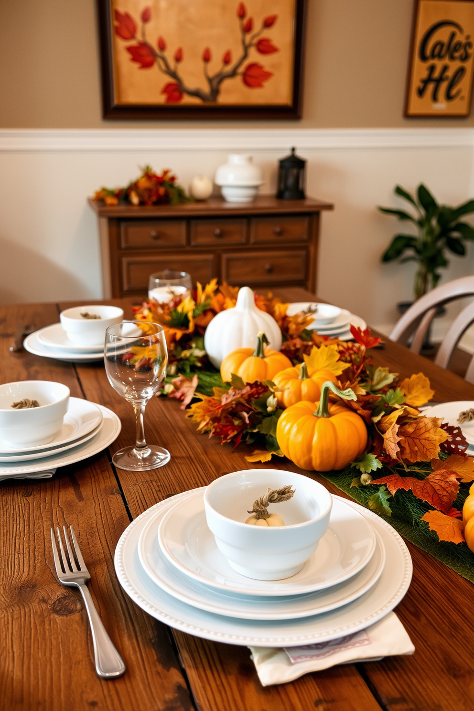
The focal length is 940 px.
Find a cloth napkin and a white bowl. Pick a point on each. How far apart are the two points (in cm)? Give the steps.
Cloth napkin: pixel (332, 652), depth ≈ 92.6 cm
White bowl: pixel (266, 540), depth ≈ 95.4 cm
Gap across the image ≈ 12.2 cm
Depth gap = 95.4 - 92.6 = 2.8 cm
Total distance = sqrt(gap across the image^2 + depth gap^2) = sqrt(12.2^2 + 2.8^2) = 12.5 cm
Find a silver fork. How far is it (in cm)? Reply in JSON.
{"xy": [78, 578], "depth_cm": 104.1}
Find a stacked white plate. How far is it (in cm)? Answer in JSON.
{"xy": [252, 605], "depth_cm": 95.7}
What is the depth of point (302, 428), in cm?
126.3
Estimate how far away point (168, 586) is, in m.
0.969
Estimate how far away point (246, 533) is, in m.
0.956
